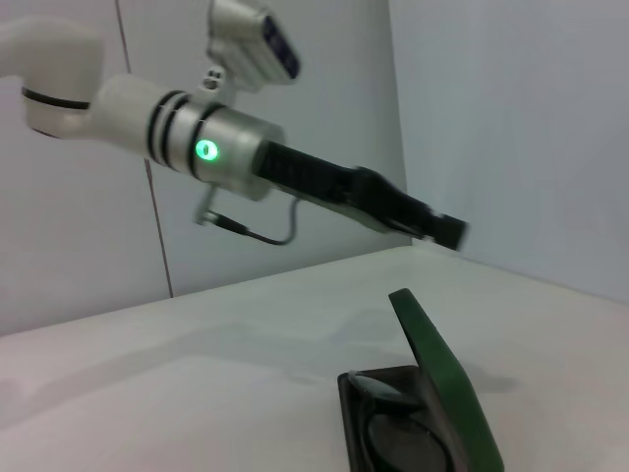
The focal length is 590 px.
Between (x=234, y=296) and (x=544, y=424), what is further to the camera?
(x=234, y=296)

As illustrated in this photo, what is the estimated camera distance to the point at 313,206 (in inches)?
34.54

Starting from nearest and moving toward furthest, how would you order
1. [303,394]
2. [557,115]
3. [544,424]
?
[544,424] → [303,394] → [557,115]

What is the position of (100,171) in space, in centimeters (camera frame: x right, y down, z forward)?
(-27.2, -8.2, 73.9)

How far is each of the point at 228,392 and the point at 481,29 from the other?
0.47 m

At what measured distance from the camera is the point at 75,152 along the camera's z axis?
0.72 metres

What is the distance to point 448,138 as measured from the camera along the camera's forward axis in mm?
761

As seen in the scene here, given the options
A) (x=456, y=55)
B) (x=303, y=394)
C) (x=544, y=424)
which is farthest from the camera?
(x=456, y=55)

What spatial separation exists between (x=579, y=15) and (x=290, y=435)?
43.7 centimetres

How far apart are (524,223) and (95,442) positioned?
0.48 meters

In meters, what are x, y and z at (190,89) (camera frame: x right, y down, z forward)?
(-0.165, -0.187, 0.754)

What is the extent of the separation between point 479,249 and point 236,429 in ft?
1.42

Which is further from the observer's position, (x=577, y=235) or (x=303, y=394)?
(x=577, y=235)

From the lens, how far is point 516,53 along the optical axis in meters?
0.62

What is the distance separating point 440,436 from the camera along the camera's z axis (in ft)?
1.26

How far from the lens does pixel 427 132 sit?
2.637 ft

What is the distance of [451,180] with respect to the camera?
777mm

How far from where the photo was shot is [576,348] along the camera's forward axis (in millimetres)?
498

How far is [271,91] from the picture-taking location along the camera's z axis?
79.9cm

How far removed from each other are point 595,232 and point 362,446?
0.33 metres

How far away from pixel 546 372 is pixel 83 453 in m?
0.35

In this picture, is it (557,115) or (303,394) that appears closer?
(303,394)

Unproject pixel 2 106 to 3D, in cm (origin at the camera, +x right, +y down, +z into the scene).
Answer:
(-35.9, -14.8, 67.7)
